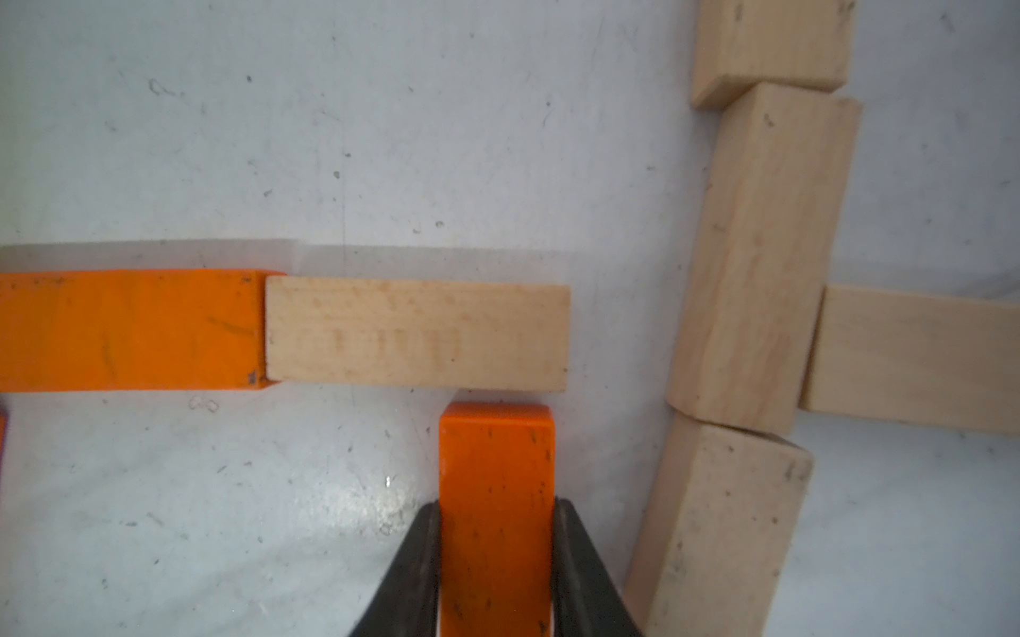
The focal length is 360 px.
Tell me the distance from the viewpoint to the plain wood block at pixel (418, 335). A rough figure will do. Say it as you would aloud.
eighty-nine millimetres

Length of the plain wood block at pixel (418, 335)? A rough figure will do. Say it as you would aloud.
seventy-six millimetres

